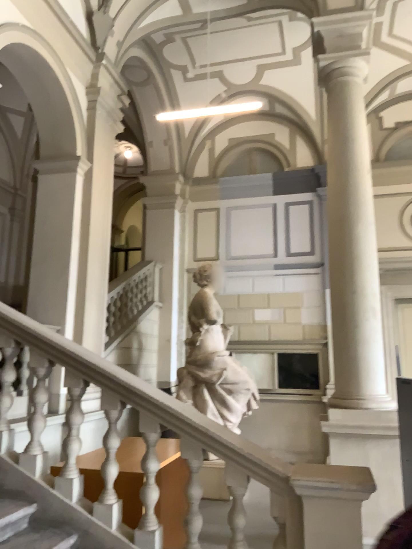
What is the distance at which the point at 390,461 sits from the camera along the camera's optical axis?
9.73 feet

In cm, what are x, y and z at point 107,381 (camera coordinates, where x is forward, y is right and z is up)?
(289, -61, -71)

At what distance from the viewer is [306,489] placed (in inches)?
96.5

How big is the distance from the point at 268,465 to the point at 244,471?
18 cm

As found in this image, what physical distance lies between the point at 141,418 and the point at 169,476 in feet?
1.35

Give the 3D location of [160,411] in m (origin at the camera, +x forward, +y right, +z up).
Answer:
(2.79, -0.27, -0.86)

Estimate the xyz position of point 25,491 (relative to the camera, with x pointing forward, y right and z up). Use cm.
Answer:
(288, -112, -139)

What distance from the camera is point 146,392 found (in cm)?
282

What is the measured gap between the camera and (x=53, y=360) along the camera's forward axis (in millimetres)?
3025

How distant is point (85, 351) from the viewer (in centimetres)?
298

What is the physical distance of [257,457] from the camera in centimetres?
262

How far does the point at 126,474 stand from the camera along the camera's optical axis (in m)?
2.92

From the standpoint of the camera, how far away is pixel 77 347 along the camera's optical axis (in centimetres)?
299

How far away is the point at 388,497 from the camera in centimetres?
288
